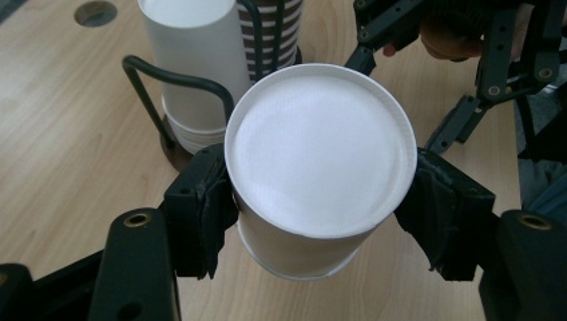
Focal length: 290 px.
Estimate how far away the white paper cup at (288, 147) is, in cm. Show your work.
Actual size ~ 5.3 cm
Opposite edges: (238, 103), (378, 225)
Apparent size = sqrt((378 - 238)**2 + (225 - 103)**2) = 186 px
Depth = focal length * actual size / apparent size = 290 * 5.3 / 186 = 8.3 cm
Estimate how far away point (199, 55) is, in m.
0.169
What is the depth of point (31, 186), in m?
0.254
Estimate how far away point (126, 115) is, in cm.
29.3
